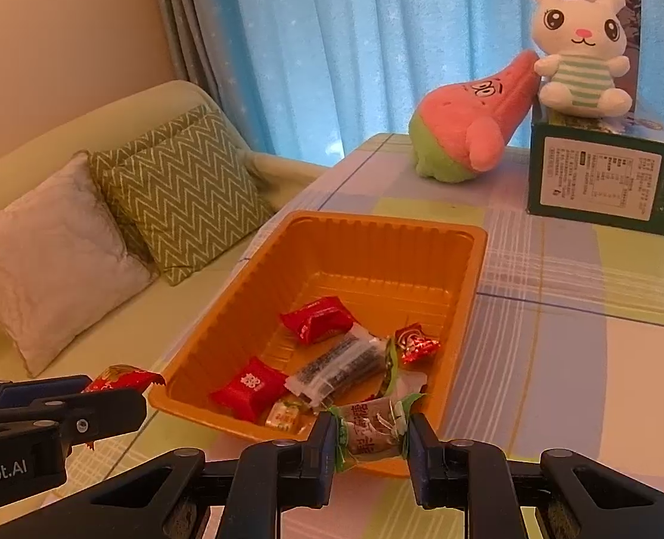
| viewer distance to the dark green cardboard box @ (x=605, y=184) | 47.8 cm. |
| depth of the spot at (x=91, y=139) | 112.7 cm. |
| point-to-point distance the dark green cardboard box @ (x=605, y=184)–the spot at (x=129, y=76) | 153.4 cm. |
| estimated depth of the spot at (x=466, y=105) | 59.2 cm. |
| sensor-to-spot at (x=129, y=76) distance | 139.5 cm. |
| est. distance the spot at (x=264, y=19) to the spot at (x=278, y=53) | 12.1 cm. |
| est. distance the spot at (x=466, y=105) to the spot at (x=317, y=279) | 33.6 cm. |
| camera range to the spot at (x=278, y=53) | 124.5 cm. |
